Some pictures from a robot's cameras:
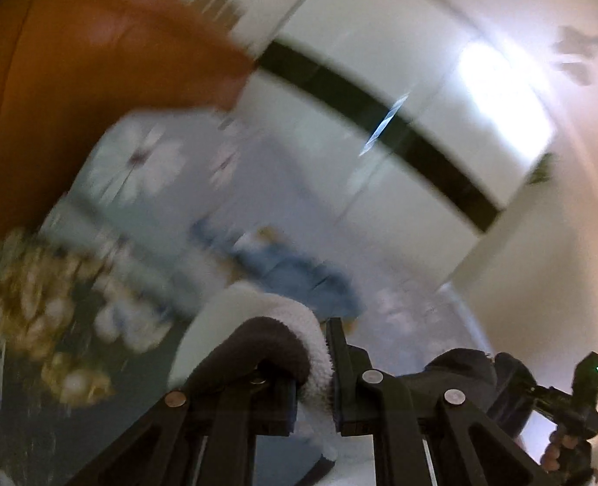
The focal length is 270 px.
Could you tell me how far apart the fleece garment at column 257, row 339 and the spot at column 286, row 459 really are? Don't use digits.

Forty-six centimetres

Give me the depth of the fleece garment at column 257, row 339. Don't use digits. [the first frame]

Eight centimetres

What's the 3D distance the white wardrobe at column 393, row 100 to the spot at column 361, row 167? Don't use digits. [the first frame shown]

Fifty-two centimetres

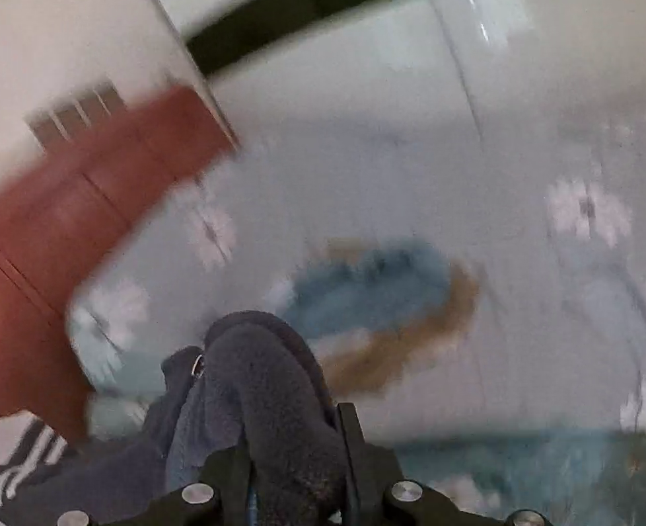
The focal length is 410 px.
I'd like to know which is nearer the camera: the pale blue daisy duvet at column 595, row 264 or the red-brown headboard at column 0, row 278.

The pale blue daisy duvet

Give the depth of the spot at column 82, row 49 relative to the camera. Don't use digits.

One hundred twenty centimetres

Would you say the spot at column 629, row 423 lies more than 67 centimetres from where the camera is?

No

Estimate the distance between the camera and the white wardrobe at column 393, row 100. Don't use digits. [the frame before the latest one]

One hundred forty-nine centimetres

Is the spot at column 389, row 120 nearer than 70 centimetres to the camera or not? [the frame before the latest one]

No

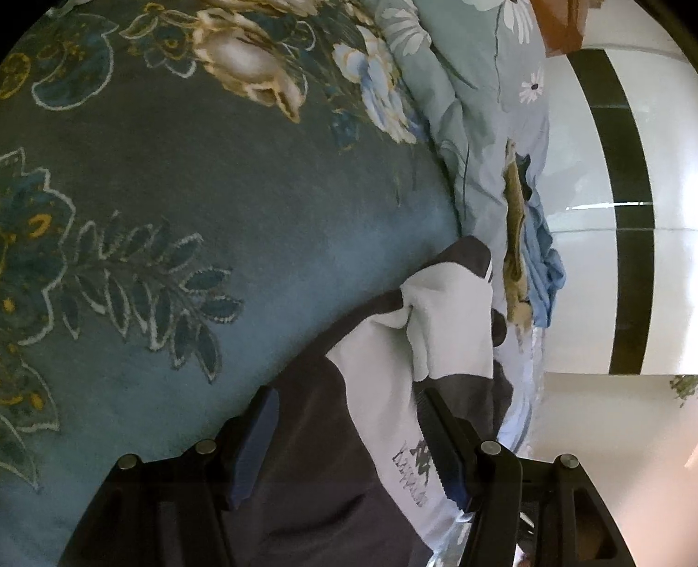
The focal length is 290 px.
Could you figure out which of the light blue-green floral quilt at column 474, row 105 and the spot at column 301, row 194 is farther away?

The light blue-green floral quilt at column 474, row 105

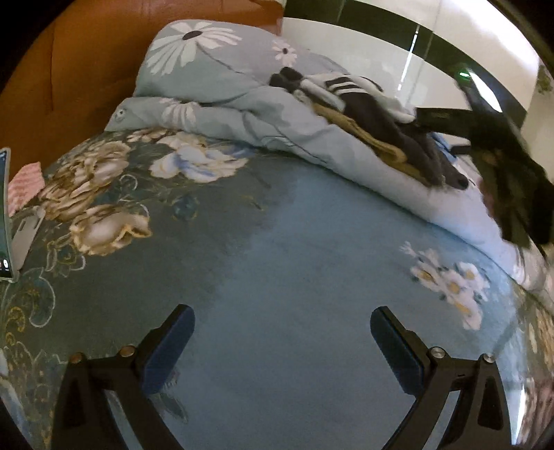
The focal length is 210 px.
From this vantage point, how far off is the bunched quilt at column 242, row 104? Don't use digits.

Thirty-three centimetres

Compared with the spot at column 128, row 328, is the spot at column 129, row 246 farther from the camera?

Yes

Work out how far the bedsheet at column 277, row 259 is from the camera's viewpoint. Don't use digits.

Twenty-one centimetres

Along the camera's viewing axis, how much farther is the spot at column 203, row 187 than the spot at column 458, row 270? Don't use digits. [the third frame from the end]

Forty-eight centimetres

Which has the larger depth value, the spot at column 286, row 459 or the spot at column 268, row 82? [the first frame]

The spot at column 268, row 82

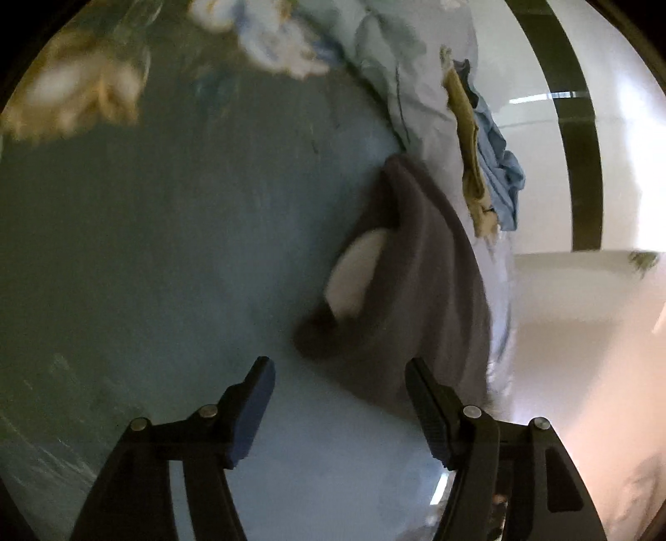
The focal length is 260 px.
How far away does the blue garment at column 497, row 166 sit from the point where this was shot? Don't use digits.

Forty-one centimetres

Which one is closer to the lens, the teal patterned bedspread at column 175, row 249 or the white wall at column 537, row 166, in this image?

The teal patterned bedspread

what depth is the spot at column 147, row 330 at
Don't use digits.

Nine centimetres

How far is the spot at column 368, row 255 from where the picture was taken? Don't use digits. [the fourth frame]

Twenty-four centimetres

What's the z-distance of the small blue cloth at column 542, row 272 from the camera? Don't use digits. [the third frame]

Fifty-three centimetres

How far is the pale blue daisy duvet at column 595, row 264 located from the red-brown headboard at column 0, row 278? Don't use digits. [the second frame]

One hundred twenty-seven centimetres

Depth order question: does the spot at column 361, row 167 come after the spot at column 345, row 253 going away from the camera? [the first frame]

Yes

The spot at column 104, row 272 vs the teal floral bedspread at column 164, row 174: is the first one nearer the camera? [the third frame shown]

Yes

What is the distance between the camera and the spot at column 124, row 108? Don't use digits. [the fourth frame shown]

Thirty-two centimetres

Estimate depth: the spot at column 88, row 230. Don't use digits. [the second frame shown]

One hundred centimetres

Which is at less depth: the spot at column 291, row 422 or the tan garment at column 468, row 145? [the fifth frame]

The spot at column 291, row 422

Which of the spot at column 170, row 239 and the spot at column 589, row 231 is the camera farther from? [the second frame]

The spot at column 170, row 239

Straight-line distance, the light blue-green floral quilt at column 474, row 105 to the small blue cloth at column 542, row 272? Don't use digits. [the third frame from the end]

Forty centimetres

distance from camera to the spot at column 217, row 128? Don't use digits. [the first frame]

Eighty-two centimetres

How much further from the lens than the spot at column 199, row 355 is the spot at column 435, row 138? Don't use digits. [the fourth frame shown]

Twenty-six centimetres

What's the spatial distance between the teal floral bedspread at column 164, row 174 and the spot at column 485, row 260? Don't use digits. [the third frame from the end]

Thirty-two centimetres

